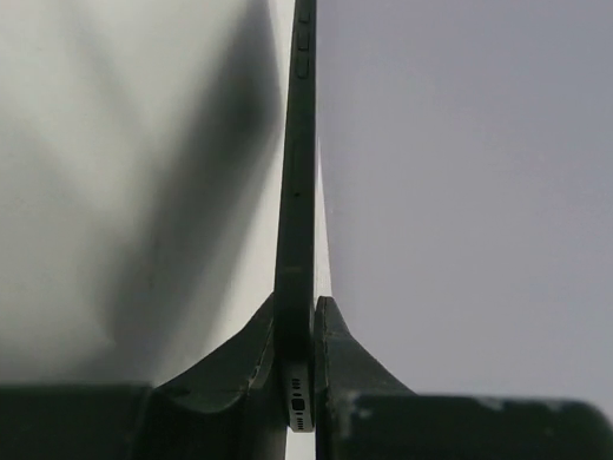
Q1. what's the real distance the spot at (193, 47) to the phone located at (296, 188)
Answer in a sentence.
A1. I'd say 5.4 cm.

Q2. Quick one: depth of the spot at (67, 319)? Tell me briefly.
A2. Looks like 8.8 cm.

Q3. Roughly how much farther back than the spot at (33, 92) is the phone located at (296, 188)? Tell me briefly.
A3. Looks like 3.6 cm.

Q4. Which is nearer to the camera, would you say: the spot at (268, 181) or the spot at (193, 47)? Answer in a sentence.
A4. The spot at (193, 47) is the nearer one.

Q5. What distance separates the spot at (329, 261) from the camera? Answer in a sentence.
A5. I'd say 47.1 cm.

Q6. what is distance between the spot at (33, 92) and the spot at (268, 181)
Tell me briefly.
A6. Just about 14.0 cm.

